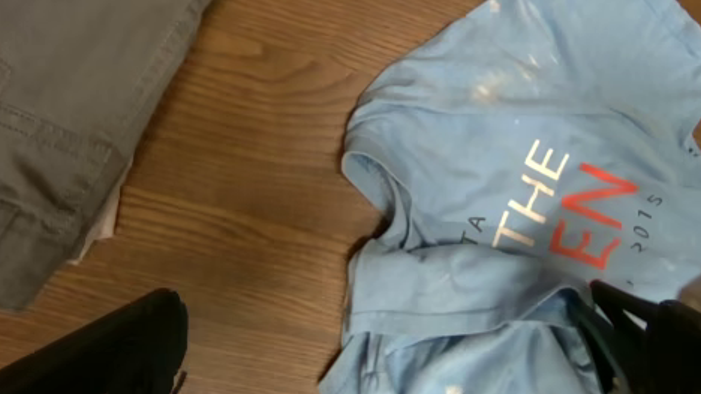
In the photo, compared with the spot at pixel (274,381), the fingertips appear higher.
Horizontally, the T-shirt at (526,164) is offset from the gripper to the right.
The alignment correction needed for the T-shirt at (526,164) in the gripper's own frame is 8 centimetres to the right and 11 centimetres down.
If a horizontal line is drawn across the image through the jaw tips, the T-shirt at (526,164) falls above it.
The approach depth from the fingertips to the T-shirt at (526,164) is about 27 centimetres.
